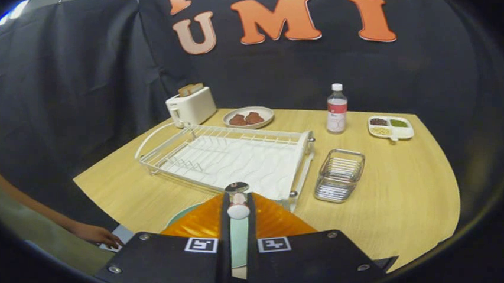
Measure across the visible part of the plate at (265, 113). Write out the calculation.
Actual span ~ 21.9 cm
Opposite edges: (223, 117), (273, 117)
Span in pixels = 273 - 223 = 50 px
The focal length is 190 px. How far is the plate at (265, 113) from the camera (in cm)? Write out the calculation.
Depth = focal length * actual span / span in pixels = 190 * 21.9 / 50 = 83.2 cm
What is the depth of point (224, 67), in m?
1.025
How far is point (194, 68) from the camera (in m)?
1.142
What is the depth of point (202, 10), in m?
0.859
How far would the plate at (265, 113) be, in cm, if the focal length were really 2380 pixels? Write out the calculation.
Depth = focal length * actual span / span in pixels = 2380 * 21.9 / 50 = 1042.4 cm
